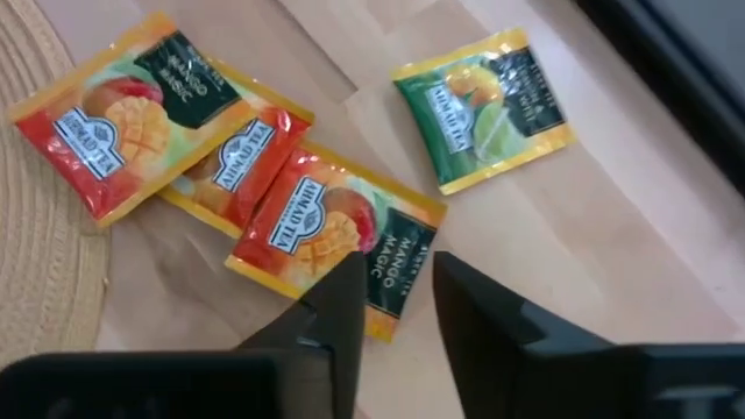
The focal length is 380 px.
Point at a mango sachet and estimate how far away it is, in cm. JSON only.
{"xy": [334, 211], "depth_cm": 16.5}
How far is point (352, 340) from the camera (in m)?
0.08
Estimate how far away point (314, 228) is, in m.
0.16
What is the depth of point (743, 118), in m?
0.19
